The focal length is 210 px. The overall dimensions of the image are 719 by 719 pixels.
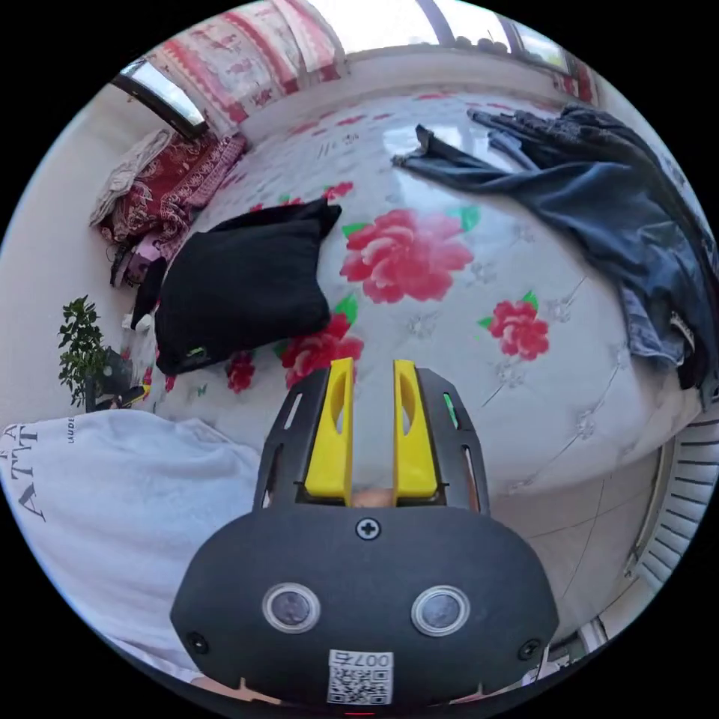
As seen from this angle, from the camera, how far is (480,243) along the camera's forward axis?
0.700ft

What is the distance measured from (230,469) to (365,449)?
8.12 inches

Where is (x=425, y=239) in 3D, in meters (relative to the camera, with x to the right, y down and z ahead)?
(0.086, -0.171, 0.241)

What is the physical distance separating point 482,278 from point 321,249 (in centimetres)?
23.8

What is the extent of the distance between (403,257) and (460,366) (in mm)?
157

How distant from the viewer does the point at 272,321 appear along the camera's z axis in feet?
0.736

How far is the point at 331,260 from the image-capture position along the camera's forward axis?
285mm

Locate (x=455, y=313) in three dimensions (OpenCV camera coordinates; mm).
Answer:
(103, -59, 208)

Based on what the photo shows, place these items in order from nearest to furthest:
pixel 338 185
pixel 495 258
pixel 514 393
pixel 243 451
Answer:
1. pixel 514 393
2. pixel 495 258
3. pixel 243 451
4. pixel 338 185

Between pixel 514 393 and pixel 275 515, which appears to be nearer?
pixel 275 515

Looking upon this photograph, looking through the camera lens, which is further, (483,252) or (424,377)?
(483,252)

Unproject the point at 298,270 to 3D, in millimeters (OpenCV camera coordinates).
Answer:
(-82, -127, 251)

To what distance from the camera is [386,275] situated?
248 mm

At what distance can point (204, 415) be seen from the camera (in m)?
0.309

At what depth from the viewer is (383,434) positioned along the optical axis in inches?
8.09

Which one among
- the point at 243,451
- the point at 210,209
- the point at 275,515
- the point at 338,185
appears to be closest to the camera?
the point at 275,515

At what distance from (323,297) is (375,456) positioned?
0.630ft

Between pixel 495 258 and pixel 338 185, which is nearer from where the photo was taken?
pixel 495 258

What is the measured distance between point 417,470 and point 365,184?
462 mm

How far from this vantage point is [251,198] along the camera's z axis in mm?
485

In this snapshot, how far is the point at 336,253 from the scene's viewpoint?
0.936 feet

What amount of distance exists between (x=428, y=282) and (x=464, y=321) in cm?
6.4

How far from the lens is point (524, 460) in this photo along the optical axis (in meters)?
0.152
